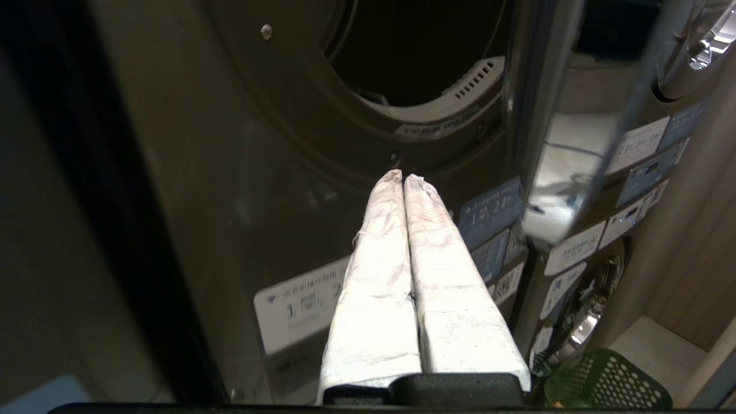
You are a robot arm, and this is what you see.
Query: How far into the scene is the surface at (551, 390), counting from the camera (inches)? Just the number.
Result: 53.7
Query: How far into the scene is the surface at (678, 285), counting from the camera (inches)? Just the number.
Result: 60.3
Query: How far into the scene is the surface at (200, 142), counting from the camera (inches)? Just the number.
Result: 11.4
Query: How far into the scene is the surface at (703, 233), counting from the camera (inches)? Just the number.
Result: 54.9
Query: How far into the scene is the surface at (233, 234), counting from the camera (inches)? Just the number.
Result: 13.4
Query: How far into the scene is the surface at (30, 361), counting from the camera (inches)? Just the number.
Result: 11.0
